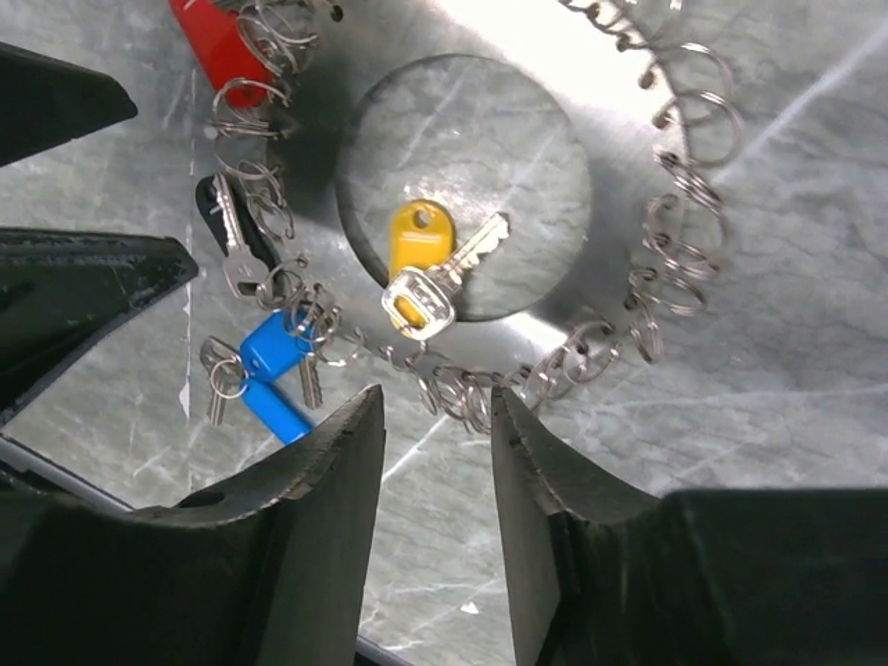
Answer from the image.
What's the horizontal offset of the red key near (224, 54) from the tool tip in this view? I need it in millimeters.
Left by 73 mm.
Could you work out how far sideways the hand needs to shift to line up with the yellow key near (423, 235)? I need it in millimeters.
Left by 6 mm.
